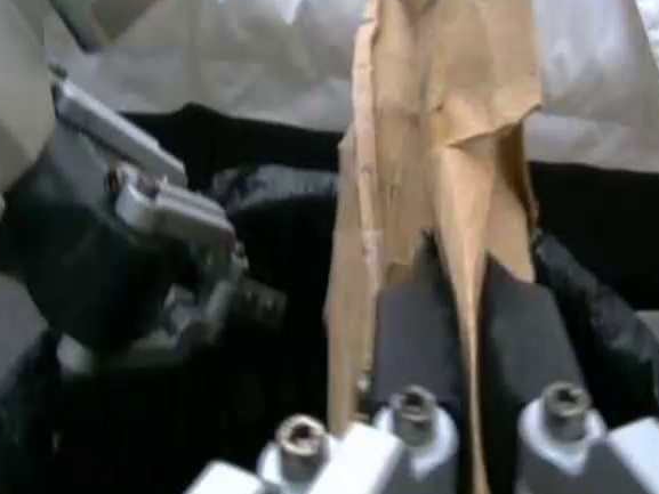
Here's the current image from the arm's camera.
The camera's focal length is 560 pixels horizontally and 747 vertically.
nearer item, point (274, 24) vs point (448, 130)	point (448, 130)
depth of point (94, 305)	0.21 metres
further back: point (650, 129) or point (419, 213)	point (650, 129)
camera range to point (329, 69)	0.47 metres
point (94, 305) to point (202, 165) dist	0.31 metres
distance between point (329, 69) and point (448, 130)	0.36 metres
